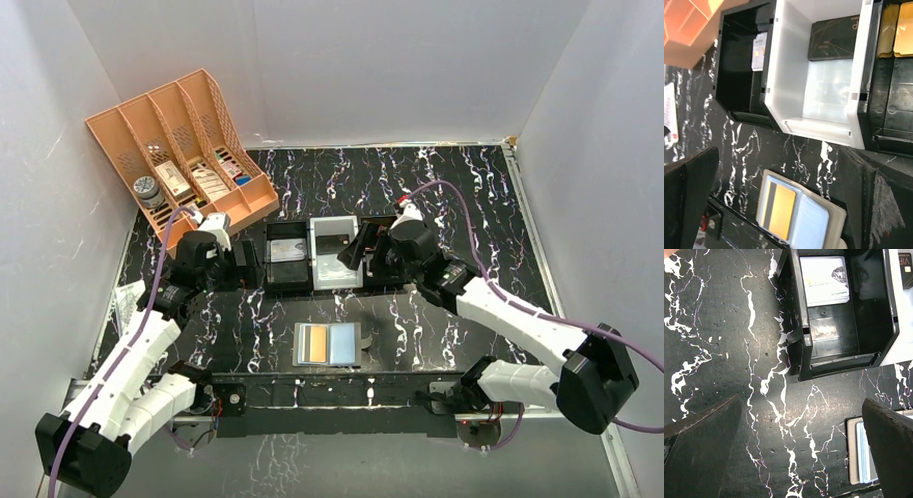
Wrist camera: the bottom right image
gap between jaw tips and the white card seen at 824,280? In cm, please. Answer in a sentence. Answer: The separation between the fingertips and the white card seen at 824,280 measures 20.3 cm.
